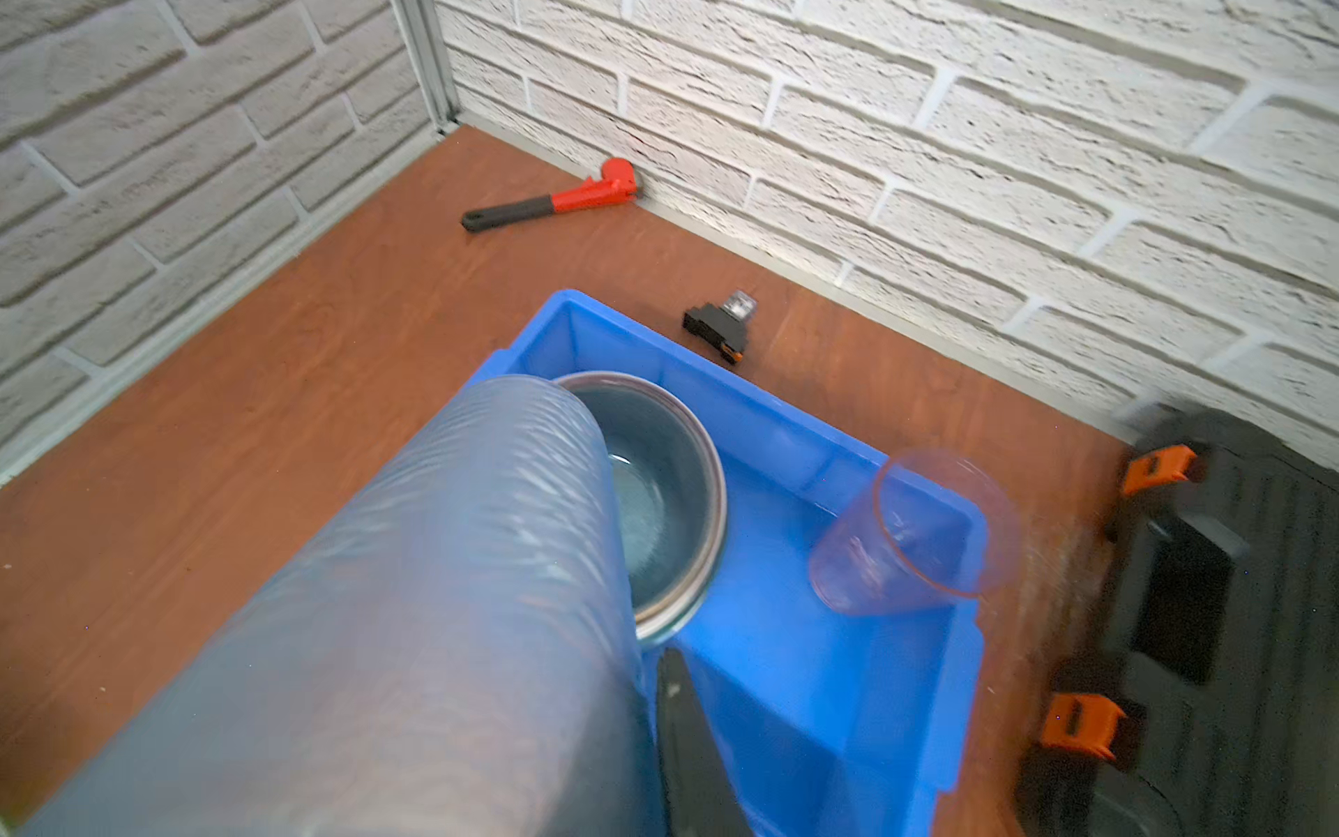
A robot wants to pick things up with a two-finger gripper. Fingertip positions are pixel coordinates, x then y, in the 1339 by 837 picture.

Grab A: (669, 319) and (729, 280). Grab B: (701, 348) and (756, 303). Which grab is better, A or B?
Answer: B

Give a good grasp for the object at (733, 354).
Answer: [[720, 300], [737, 372]]

